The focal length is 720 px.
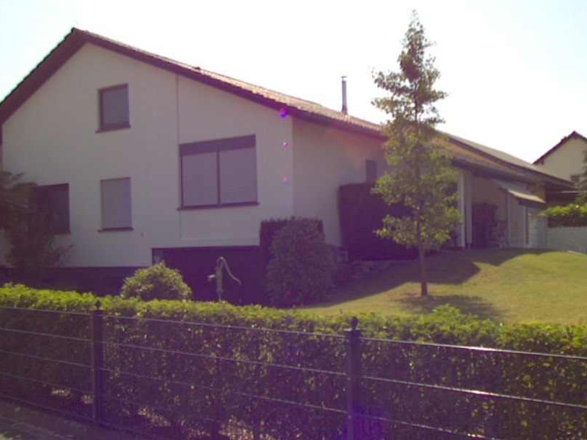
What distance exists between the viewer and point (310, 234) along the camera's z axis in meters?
14.0

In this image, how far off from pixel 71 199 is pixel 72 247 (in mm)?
1341

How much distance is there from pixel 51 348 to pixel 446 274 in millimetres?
11177

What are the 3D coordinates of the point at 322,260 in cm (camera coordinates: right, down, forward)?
(56, 78, 1399)

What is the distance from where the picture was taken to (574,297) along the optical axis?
12.4 m

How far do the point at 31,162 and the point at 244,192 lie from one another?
8086 mm

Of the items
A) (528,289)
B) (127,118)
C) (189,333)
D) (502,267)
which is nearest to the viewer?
(189,333)

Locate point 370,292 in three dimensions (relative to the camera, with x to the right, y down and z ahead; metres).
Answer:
(1.61, 1.49, 15.08)

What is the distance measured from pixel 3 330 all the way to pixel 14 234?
1334 centimetres

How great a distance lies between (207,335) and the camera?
4973 millimetres

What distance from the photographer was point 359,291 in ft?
51.3

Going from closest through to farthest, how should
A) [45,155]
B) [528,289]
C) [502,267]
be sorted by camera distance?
1. [528,289]
2. [502,267]
3. [45,155]

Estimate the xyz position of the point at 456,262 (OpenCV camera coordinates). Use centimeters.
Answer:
(389, 99, 1735)

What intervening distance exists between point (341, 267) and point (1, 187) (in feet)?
35.4

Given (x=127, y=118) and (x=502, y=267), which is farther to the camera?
(x=127, y=118)

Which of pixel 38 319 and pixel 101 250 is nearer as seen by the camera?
pixel 38 319

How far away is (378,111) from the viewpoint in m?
13.8

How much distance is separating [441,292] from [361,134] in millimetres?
5171

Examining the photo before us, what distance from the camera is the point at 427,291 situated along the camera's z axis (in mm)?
14579

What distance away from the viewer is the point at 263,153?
17339 mm

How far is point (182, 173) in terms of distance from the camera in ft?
61.5

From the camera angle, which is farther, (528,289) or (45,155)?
(45,155)

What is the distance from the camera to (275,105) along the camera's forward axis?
16.7 meters
